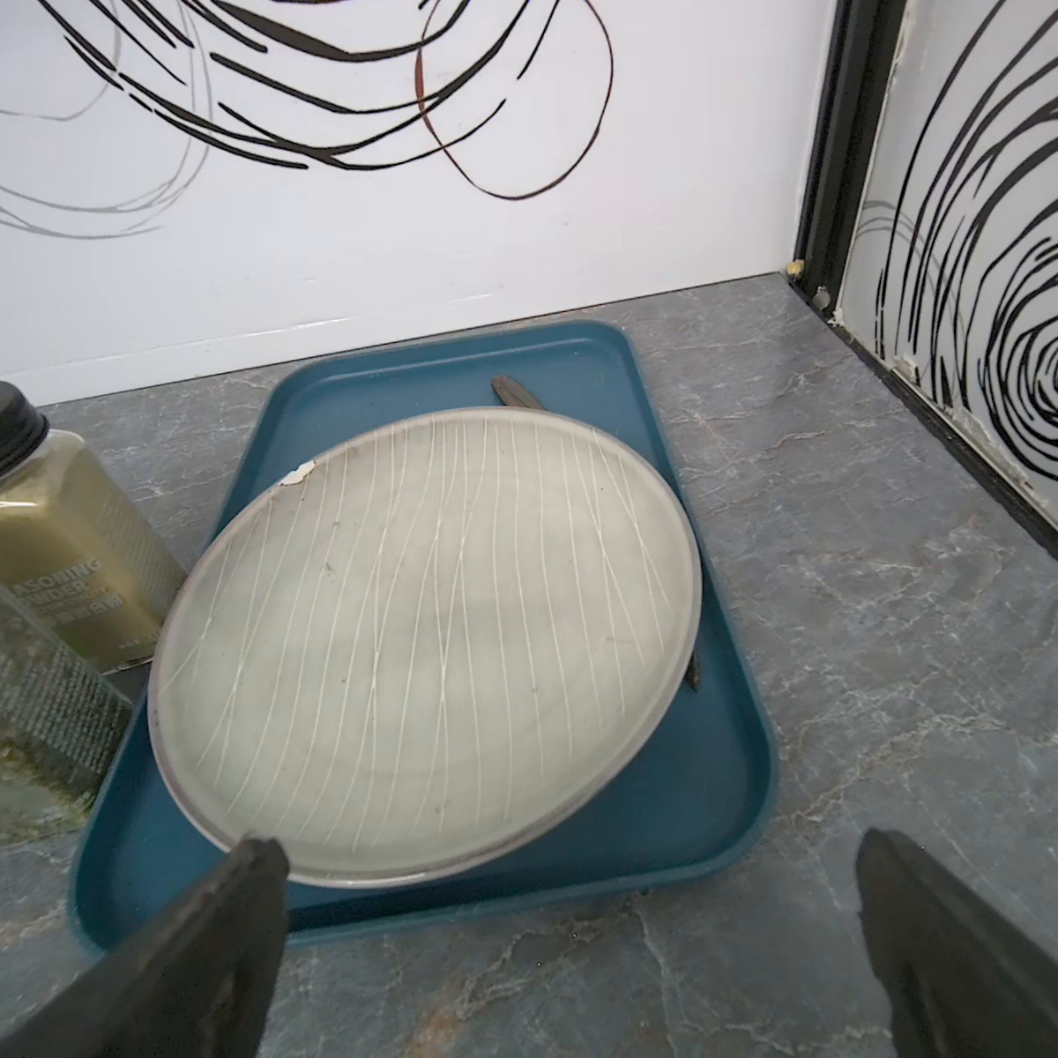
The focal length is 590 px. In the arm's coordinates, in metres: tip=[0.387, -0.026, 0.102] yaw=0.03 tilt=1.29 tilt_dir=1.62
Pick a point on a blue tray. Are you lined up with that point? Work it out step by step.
Blue tray: at (681, 809)
Spot straight below the gripper: (596, 1007)
Offset right in the picture ≈ 0.027 m
Offset up in the picture ≈ 0.045 m
Picture right, in the arm's axes = (cos(yaw), sin(yaw)) = (cos(0.03), sin(0.03)) = (1.000, 0.030)
Picture up, in the arm's axes = (-sin(yaw), cos(yaw)) = (-0.030, 1.000)
Move = offset right × picture right + offset up × picture up = 0.027 × (1.000, 0.030) + 0.045 × (-0.030, 1.000) = (0.026, 0.046) m
Goal = tip + move = (0.387, -0.026) + (0.026, 0.046) = (0.413, 0.020) m
Distance to move = √(0.026² + 0.046²) = 0.053 m
Lined up (within 0.02 m)? 0.053 ≥ 0.02, so no
